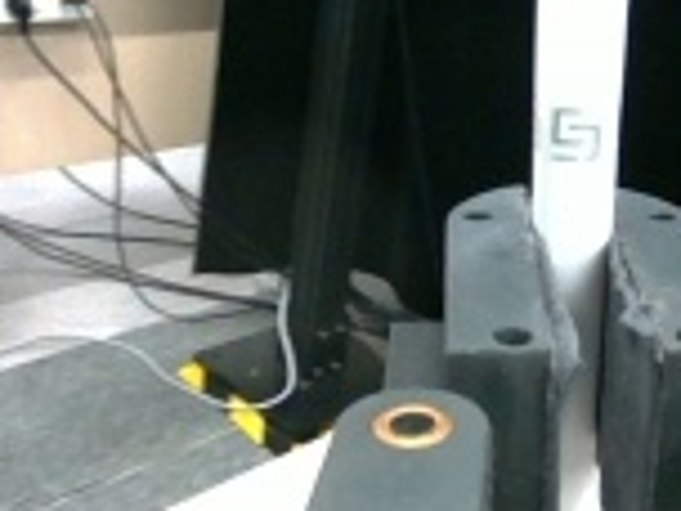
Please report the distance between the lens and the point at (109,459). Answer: 162 cm
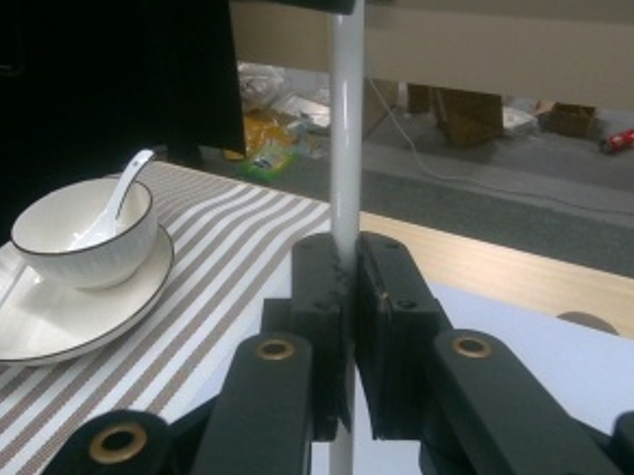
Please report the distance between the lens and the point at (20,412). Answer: 33 cm
